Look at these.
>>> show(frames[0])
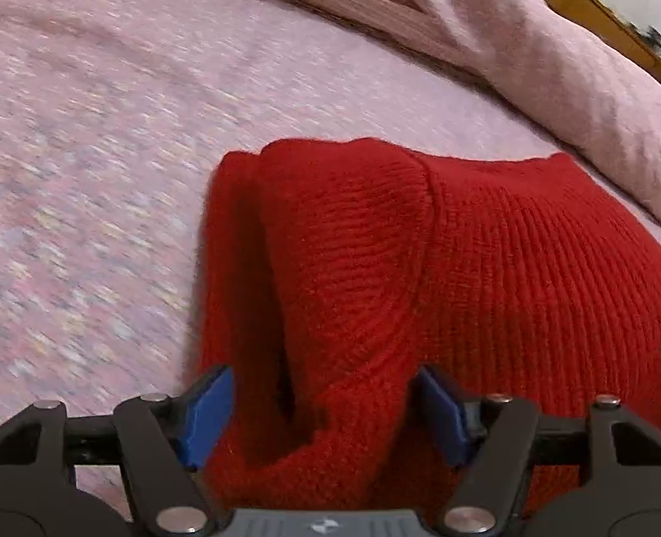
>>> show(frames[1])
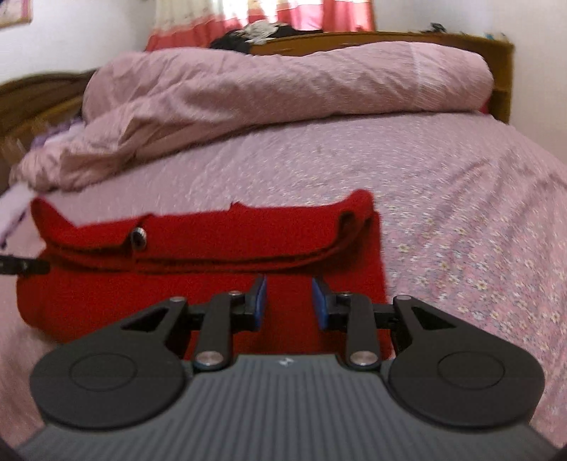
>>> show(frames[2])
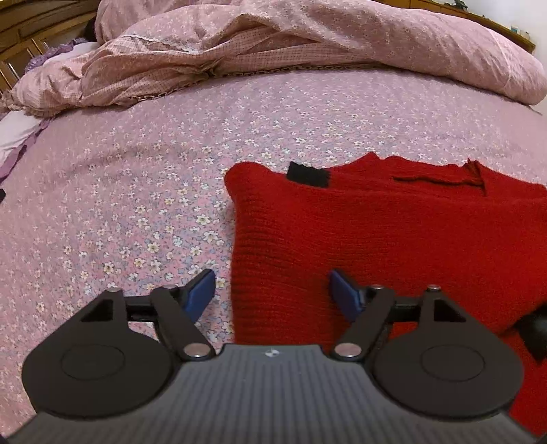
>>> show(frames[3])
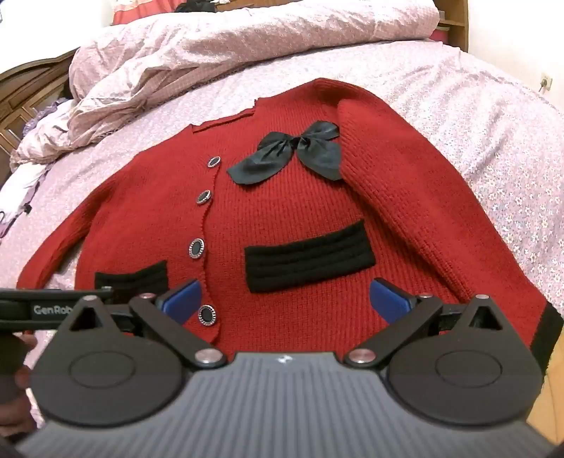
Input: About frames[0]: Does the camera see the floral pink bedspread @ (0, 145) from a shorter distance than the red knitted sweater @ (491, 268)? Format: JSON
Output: {"estimate": false}
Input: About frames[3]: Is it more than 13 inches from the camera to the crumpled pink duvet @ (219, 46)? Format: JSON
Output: {"estimate": true}
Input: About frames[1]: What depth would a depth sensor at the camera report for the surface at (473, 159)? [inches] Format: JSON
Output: {"estimate_in": 13.8}
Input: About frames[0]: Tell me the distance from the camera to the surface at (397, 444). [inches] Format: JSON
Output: {"estimate_in": 5.3}
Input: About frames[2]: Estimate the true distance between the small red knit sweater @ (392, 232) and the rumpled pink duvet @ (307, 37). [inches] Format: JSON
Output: {"estimate_in": 16.7}
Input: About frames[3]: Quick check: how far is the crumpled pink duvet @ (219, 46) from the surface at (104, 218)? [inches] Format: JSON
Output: {"estimate_in": 23.1}
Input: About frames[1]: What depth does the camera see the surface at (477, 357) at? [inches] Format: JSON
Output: {"estimate_in": 1.8}
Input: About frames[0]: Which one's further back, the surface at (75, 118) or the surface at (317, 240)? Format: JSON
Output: {"estimate": "surface at (75, 118)"}
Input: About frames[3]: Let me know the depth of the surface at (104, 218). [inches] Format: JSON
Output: {"estimate_in": 13.1}
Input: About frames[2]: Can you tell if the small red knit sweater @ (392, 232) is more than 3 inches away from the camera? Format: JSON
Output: {"estimate": true}
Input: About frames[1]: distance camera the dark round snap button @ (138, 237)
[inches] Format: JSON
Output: {"estimate_in": 7.7}
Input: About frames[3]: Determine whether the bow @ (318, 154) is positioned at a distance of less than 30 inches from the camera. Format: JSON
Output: {"estimate": true}
